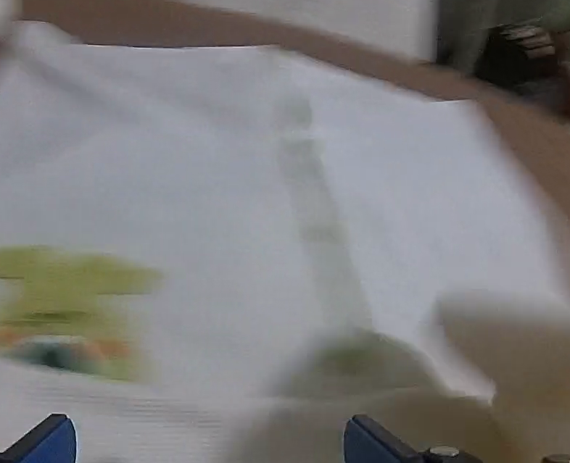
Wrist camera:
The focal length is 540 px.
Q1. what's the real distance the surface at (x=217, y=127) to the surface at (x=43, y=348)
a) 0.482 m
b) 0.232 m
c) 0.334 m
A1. b) 0.232 m

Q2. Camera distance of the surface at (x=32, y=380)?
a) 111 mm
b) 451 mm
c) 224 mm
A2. c) 224 mm

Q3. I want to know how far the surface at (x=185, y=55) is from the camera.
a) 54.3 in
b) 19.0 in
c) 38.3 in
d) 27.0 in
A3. b) 19.0 in

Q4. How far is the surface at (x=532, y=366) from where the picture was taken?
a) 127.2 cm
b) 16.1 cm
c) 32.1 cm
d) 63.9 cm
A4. c) 32.1 cm

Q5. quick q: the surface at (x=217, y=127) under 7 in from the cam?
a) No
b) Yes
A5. a) No

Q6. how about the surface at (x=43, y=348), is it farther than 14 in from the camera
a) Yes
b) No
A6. b) No

